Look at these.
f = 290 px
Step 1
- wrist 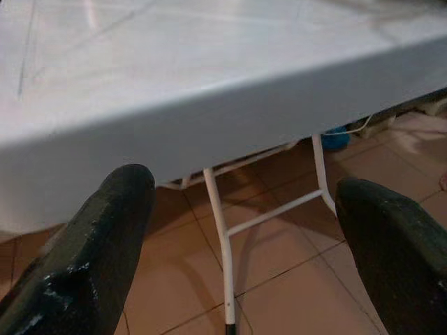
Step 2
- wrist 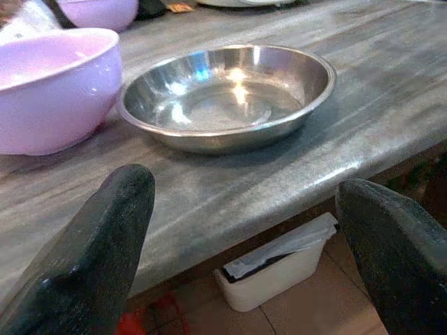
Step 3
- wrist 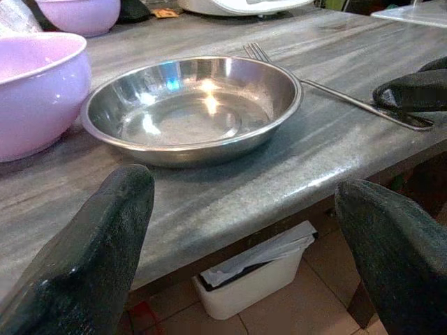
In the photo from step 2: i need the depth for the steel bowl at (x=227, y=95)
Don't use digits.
twenty-four centimetres
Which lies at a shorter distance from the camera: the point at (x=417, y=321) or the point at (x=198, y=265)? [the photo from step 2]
the point at (x=417, y=321)
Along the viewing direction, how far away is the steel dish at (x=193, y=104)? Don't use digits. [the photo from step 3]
twenty-four centimetres
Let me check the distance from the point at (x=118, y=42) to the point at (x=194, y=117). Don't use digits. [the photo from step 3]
twenty-nine centimetres
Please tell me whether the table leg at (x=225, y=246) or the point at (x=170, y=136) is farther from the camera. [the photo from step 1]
the table leg at (x=225, y=246)
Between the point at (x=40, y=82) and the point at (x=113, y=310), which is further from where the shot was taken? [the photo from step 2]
the point at (x=40, y=82)
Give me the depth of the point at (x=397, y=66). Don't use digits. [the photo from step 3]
twenty-nine centimetres
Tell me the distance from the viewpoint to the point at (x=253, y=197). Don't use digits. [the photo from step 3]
sixteen centimetres
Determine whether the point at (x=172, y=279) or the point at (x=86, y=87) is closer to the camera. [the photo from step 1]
the point at (x=86, y=87)
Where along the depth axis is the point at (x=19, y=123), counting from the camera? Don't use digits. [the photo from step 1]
nine centimetres
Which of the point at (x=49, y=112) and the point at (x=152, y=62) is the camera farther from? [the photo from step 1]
the point at (x=152, y=62)
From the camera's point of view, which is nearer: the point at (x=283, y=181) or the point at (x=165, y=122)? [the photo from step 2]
the point at (x=283, y=181)
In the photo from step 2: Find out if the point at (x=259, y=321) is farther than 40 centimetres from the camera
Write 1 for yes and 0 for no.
1
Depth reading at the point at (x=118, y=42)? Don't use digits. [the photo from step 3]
forty-three centimetres
